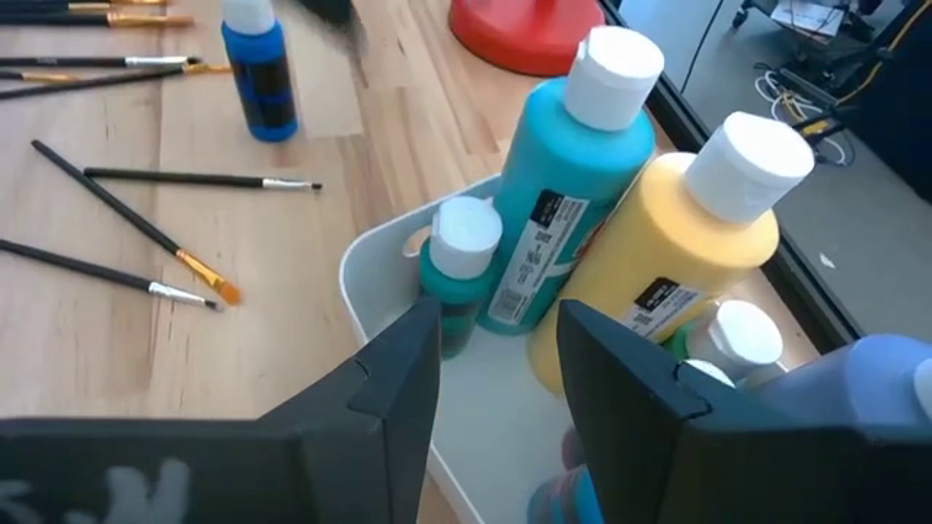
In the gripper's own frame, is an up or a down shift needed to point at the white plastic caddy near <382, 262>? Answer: down
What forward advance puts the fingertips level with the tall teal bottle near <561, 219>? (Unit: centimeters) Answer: 7.9 centimeters
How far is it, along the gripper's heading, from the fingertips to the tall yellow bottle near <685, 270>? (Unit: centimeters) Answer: 4.5 centimeters
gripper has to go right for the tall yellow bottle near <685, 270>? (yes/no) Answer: yes
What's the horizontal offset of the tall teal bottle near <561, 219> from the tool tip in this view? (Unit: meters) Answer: right by 0.027 meters
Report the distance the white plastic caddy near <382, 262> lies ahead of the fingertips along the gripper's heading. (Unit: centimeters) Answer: 10.8 centimeters
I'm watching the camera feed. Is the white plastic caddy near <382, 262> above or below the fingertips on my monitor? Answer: above
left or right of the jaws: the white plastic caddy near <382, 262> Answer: left
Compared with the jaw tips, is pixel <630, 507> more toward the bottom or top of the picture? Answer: bottom
